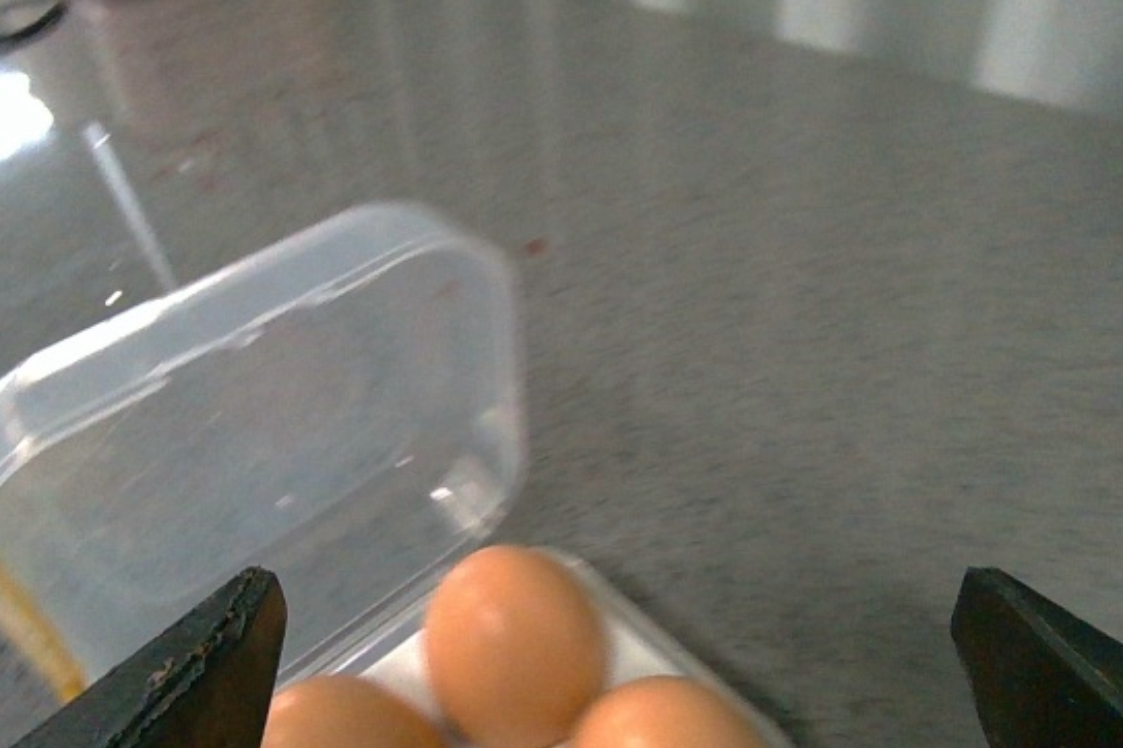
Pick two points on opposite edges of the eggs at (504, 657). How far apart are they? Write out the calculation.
Actual size ≈ 4.1 cm
Edges: (441, 708), (585, 593)
Size in the image = √((585 − 441)² + (708 − 593)²) = 184 px
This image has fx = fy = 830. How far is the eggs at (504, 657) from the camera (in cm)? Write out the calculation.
Distance = focal length × actual size ÷ size in the image = 830 × 4.1 ÷ 184 = 18.5 cm
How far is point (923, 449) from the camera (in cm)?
25.2
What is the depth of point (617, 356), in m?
0.303
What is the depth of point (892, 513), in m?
0.236
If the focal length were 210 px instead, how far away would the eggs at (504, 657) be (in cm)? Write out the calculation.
Distance = focal length × actual size ÷ size in the image = 210 × 4.1 ÷ 184 = 4.7 cm
